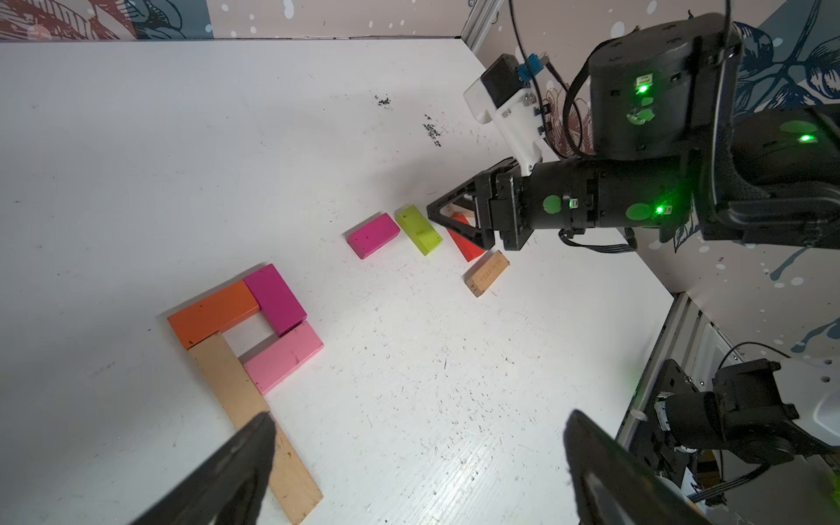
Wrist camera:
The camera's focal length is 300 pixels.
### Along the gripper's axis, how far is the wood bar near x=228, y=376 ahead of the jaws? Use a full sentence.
Along the tool axis, the wood bar near x=228, y=376 sits beyond the tool tip by 4.2 inches.

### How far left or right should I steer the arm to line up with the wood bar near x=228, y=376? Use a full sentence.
Relative to the jaws, the side-to-side position of the wood bar near x=228, y=376 is 6.0 inches left.

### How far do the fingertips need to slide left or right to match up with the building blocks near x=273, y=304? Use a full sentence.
The lateral offset of the building blocks near x=273, y=304 from the gripper fingertips is 5.2 inches left.

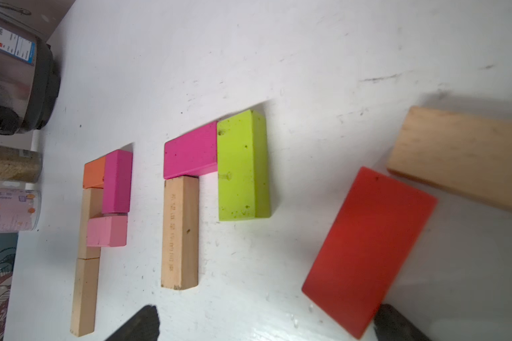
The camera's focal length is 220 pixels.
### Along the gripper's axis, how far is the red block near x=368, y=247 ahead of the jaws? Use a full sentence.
Along the tool axis, the red block near x=368, y=247 sits beyond the tool tip by 0.4 inches.

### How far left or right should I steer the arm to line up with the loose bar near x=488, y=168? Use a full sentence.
Relative to the jaws, the side-to-side position of the loose bar near x=488, y=168 is 2.9 inches right.

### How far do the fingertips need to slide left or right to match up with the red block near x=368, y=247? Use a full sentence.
The lateral offset of the red block near x=368, y=247 from the gripper fingertips is 1.6 inches right.

